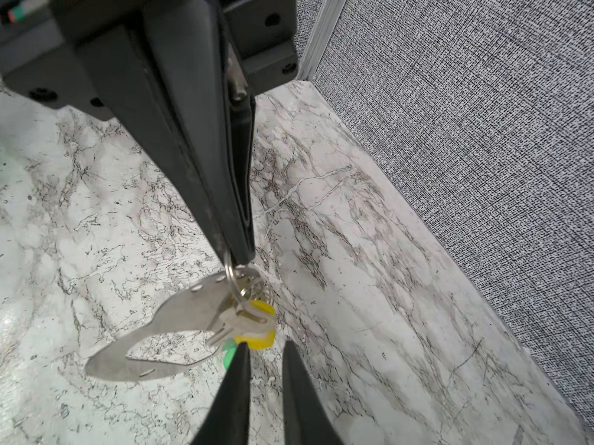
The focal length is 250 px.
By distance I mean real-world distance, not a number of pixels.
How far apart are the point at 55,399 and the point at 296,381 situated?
273 mm

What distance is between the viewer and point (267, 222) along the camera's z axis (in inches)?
16.10

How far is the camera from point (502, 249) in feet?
1.727

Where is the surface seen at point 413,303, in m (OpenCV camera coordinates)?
(0.188, 0.124, 0.444)

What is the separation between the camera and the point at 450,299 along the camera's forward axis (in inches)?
19.14

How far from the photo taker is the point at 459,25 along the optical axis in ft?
1.657

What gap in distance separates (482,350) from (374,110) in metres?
0.527

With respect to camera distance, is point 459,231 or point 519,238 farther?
point 459,231

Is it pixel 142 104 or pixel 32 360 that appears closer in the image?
pixel 142 104

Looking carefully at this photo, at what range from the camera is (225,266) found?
0.091 meters

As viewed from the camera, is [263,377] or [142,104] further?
[263,377]

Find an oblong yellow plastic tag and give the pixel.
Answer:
[257, 323]

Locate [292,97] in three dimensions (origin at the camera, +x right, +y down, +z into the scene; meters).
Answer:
(-0.015, -0.322, 0.675)

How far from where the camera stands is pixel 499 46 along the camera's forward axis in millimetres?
470

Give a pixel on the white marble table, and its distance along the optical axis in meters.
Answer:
(77,231), 0.280 meters

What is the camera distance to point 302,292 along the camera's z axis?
0.367 metres

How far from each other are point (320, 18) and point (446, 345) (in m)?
0.787

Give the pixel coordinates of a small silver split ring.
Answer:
(229, 270)

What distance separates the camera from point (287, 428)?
7.9cm

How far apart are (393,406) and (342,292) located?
140 millimetres
